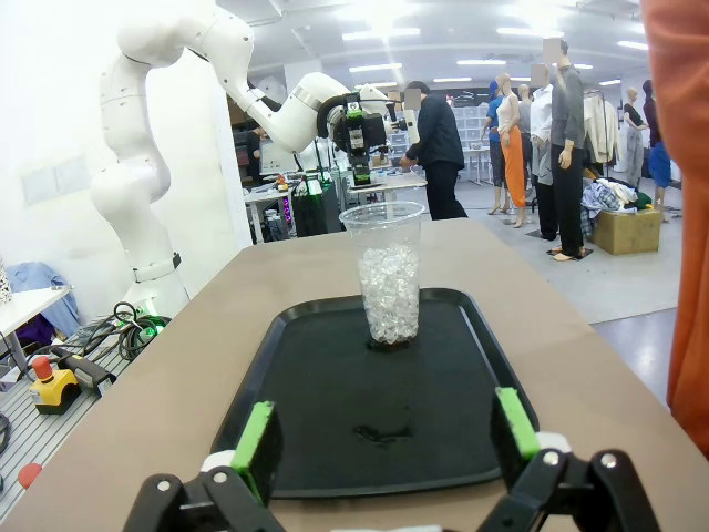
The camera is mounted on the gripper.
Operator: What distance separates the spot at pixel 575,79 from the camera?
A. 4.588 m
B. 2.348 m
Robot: B
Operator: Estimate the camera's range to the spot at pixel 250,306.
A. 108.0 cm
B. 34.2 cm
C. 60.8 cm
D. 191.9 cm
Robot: C
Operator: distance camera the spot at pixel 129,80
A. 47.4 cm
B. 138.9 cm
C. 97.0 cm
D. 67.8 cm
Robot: D
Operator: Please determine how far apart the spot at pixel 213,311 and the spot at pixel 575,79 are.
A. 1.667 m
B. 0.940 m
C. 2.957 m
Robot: C
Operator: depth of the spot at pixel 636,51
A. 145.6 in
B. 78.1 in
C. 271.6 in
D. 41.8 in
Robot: A
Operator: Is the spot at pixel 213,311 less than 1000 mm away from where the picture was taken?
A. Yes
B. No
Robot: A
